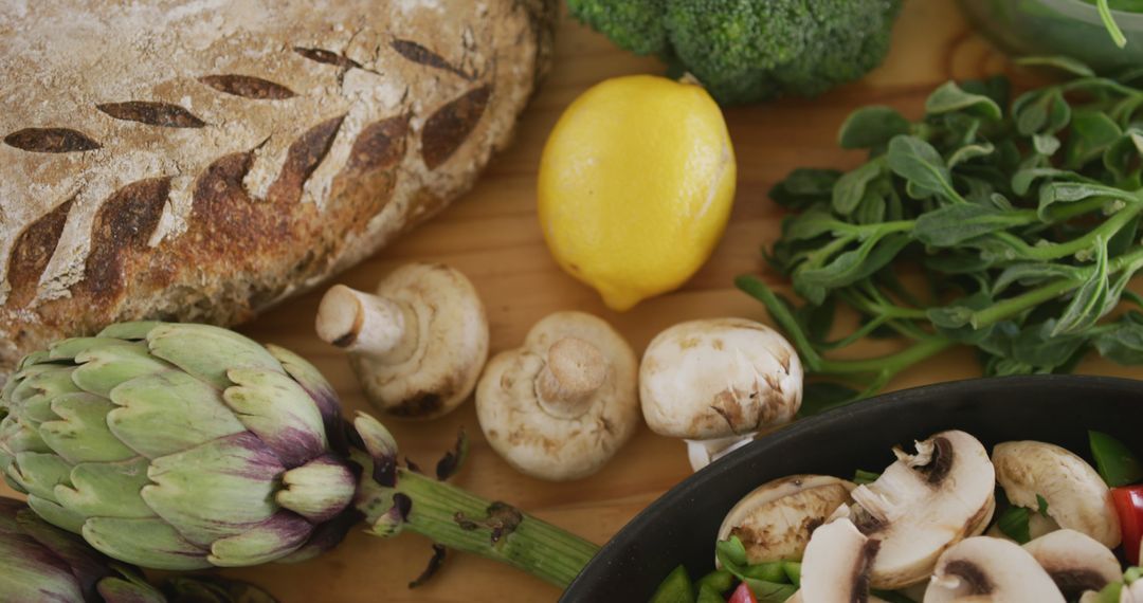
Q1. How much is the width of the mushroom cap at (x=545, y=427) in millimetres? Digits only.
A1. 53

Q2. Can you estimate how wide the purple-tinged artichoke leaf at (x=215, y=488) actually is in millimetres? Digits only.
A2. 30

Q3. I'm about to grab the artichoke stem at (x=481, y=528). How wide is it in millimetres? Digits only.
A3. 18

